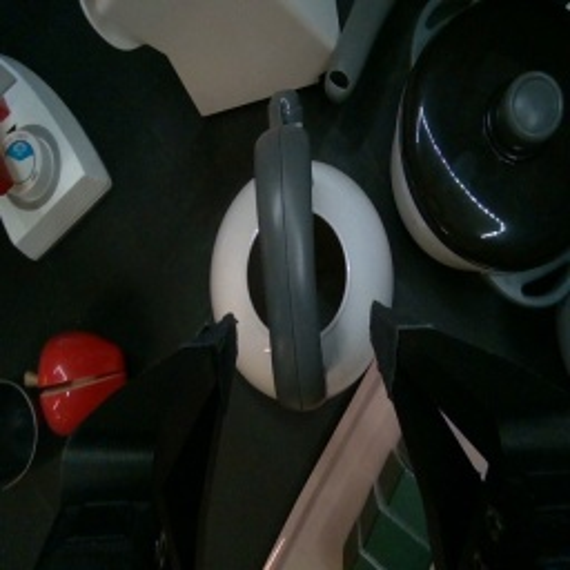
1. Tell me if the point at (152, 152) is farther away than the point at (433, 466).
yes
2. How far into the scene is the black tabletop at (134, 268), counting from the camera? Answer in a sentence. Write "can't see it" for anything that's not in the picture.
The camera sees the black tabletop at (134, 268) at a depth of 0.255 m.
3. What's the camera depth reading for the point at (366, 490)? Answer in a sentence.
The camera is separated from the point at (366, 490) by 0.230 m.
